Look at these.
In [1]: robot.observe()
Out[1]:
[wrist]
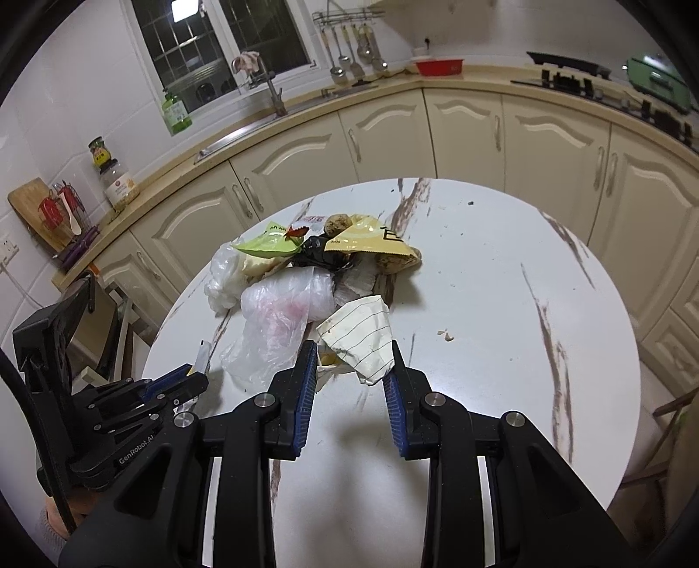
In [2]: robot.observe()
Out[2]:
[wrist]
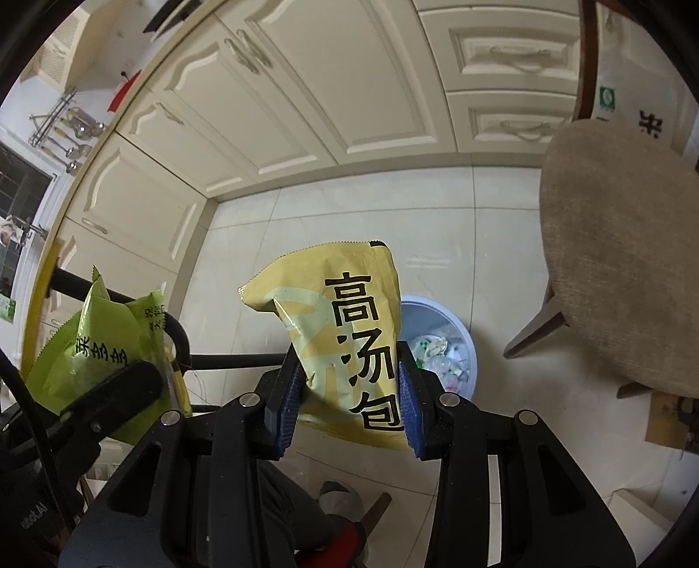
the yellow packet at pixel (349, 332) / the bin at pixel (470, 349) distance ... 0.339 meters
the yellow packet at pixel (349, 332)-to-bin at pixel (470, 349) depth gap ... 0.270 meters
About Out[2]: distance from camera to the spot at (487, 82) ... 0.435 meters
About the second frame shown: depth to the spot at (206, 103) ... 0.632 meters
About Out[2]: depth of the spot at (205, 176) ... 1.054 meters
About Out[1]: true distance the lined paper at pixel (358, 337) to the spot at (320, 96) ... 1.434 meters
